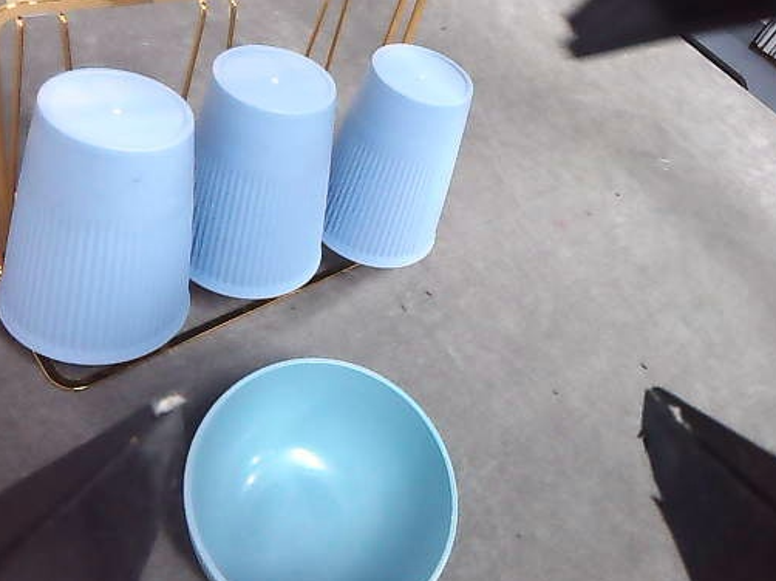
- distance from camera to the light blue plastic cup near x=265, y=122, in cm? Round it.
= 31
